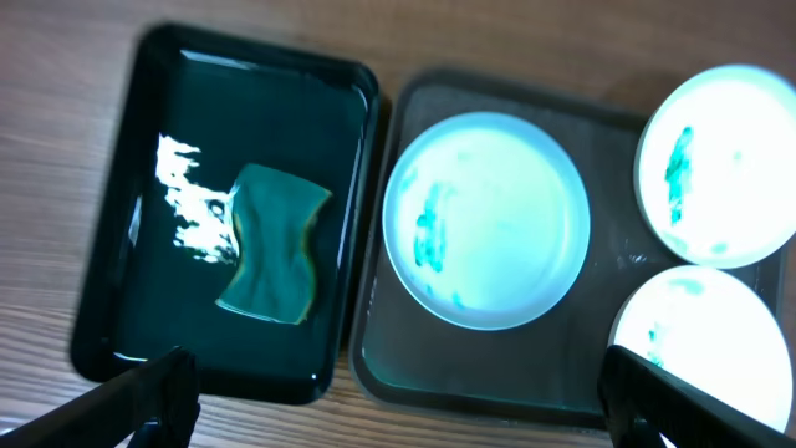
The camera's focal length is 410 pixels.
To slip past the green sponge without contact, should the gripper travel along the right or left part of the frame?
Right
To keep the green sponge in view, which half of the photo should you cover, the left or right?
Right
